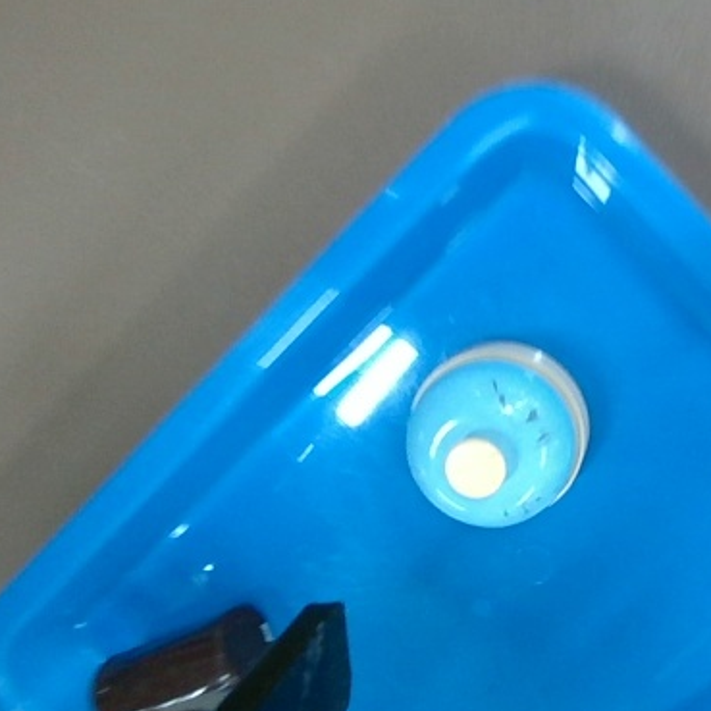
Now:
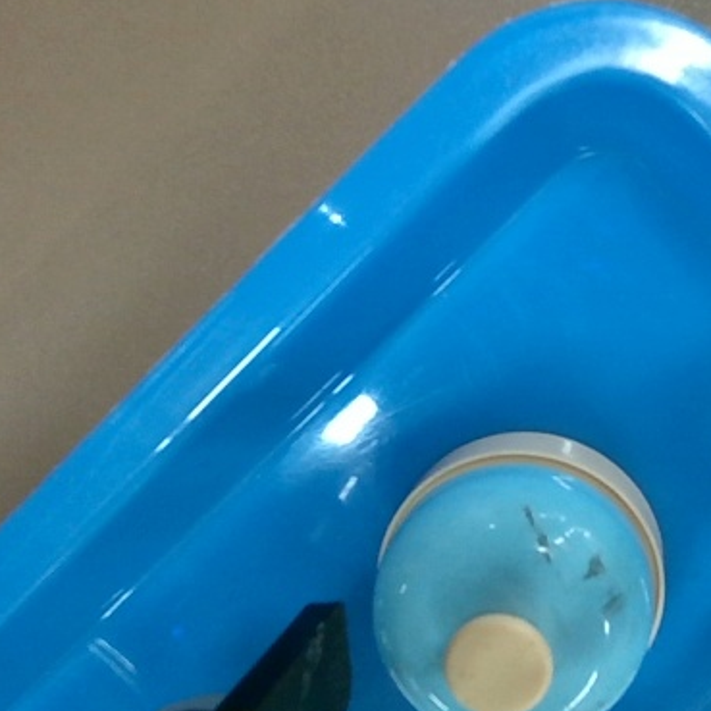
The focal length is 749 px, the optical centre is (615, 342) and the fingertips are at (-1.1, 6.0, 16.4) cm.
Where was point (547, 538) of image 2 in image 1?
[506, 399]
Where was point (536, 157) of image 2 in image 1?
[501, 175]
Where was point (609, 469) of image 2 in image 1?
[549, 363]
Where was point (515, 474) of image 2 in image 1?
[490, 364]
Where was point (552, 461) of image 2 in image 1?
[513, 359]
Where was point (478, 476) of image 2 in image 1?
[468, 365]
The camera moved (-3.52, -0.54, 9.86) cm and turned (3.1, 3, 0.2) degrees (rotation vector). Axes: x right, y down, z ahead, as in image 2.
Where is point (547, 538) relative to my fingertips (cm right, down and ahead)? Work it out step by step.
In image 1: (506, 399)
Lens distortion: small
Corrected for the turn = (506, 399) rotated by (-3.1, -3, -0.2) degrees = (465, 441)
Parallax in y = 441 − 538 = -97 px
Pixels from centre = 441 − 342 = 99 px
Depth = (focal length × move down − pixels from centre × move ahead) / parallax = (749 × (-0.54) − 99 × 9.86) / (-97) = (-404.46 − 976.14) / (-97) = -1380.6 / (-97) = 14.2 cm
Right of the camera = (x − centre x) × depth / focal length = (547 − 615) × 14.2 / 749 = -1.3 cm
Down from the camera = (y − centre y) × depth / focal length = (538 − 342) × 14.2 / 749 = 3.7 cm
From the fingertips = (right, down, depth) − fingertips = (-1.3, 3.7, 14.2) − (-1.1, 6.0, 16.4) = (-0.2, -2.3, -2.2) cm
Between the fingers? no
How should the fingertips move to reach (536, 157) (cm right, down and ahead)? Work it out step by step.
In image 1: (501, 175)
Lens distortion: small
Corrected for the turn = (501, 175) rotated by (-3.1, -3, -0.2) degrees = (461, 216)
Parallax in x = 461 − 536 = -75 px
Pixels from centre = 461 − 615 = -154 px
Depth = (focal length × move right − pixels from centre × move ahead) / parallax = (749 × (-3.52) − (-154) × 9.86) / (-75) = (-2636.48 − (-1518.44)) / (-75) = -1118.04 / (-75) = 14.9 cm
Right of the camera = (x − centre x) × depth / focal length = (536 − 615) × 14.9 / 749 = -1.6 cm
Down from the camera = (y − centre y) × depth / focal length = (157 − 342) × 14.9 / 749 = -3.7 cm
From the fingertips = (right, down, depth) − fingertips = (-1.6, -3.7, 14.9) − (-1.1, 6.0, 16.4) = (-0.5, -9.7, -1.5) cm
Between the fingers? no
